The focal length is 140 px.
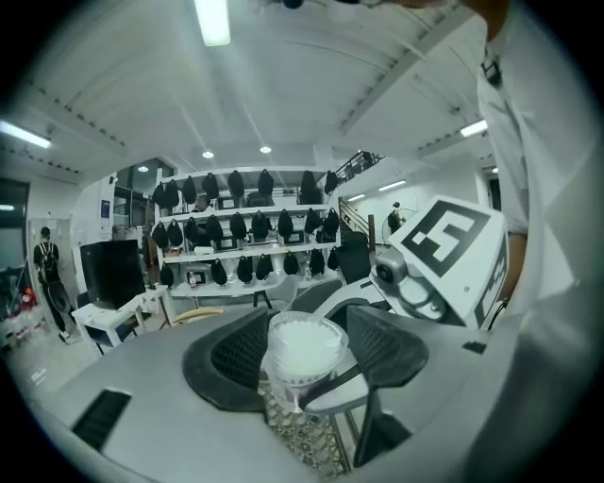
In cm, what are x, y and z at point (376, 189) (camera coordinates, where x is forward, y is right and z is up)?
(509.2, 280.4, 195.4)

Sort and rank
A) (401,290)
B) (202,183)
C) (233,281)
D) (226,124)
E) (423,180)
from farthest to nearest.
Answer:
(423,180) → (226,124) → (233,281) → (202,183) → (401,290)

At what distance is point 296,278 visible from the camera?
127.5 centimetres

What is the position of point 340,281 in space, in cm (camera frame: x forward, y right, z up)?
(104.0, 27.0, -32.6)

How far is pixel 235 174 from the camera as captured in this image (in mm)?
1208

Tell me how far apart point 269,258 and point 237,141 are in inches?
82.17

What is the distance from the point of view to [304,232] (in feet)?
5.20

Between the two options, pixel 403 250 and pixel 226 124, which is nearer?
pixel 403 250

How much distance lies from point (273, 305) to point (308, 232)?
838mm

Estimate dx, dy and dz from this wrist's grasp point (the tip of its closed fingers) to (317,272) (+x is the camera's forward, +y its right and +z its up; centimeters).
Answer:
(134.9, 12.7, -29.6)

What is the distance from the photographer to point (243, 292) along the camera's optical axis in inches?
49.93

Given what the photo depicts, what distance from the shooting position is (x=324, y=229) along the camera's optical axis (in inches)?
59.42

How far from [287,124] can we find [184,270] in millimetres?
2424

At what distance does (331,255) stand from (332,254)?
15 millimetres

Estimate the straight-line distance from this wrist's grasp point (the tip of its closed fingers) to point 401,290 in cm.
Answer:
7.3

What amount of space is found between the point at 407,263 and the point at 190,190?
162.0cm

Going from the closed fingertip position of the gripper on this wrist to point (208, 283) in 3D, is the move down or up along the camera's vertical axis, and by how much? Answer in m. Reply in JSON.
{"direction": "down", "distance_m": 0.444}

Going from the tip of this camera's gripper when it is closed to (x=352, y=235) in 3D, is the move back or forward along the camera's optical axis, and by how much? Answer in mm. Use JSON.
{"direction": "forward", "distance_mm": 1251}

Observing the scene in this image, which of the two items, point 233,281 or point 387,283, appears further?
point 233,281

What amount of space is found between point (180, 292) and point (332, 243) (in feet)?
5.54

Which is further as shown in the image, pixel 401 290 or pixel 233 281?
pixel 233 281

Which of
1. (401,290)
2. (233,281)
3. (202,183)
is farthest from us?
(233,281)

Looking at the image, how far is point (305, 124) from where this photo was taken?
187.2 centimetres

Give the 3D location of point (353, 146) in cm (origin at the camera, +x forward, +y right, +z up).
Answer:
(226.7, 89.1, 168.8)

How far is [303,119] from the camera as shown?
1747mm

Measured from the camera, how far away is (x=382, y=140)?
2090mm

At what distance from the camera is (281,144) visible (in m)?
2.30
